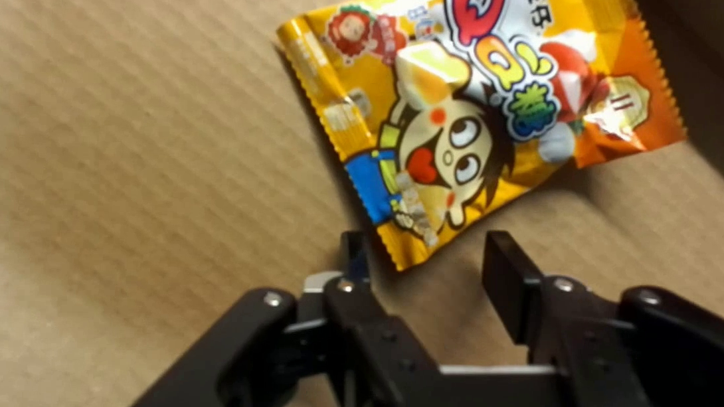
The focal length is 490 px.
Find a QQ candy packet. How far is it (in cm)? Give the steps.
Pixel: (477, 97)
Edges: (335, 151), (636, 8)
Size in pixels = sqrt((636 - 335)^2 + (151 - 8)^2) = 333 px
Real size: about 11.0 cm
Depth = focal length * real size / size in pixels = 490 * 11.0 / 333 = 16.2 cm
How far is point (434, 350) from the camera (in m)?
0.180
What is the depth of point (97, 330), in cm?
16.5
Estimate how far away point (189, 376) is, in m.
0.092
